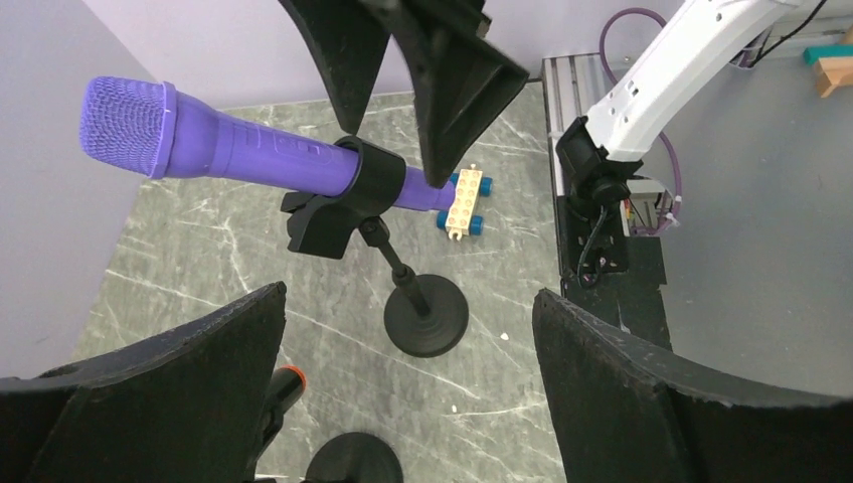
From the wrist camera view, is the microphone at (x=155, y=133) on the gripper's left side? Answer: Yes
Are the gripper fingertips closer than 70 centimeters to the round-based stand at (x=424, y=336)? Answer: Yes
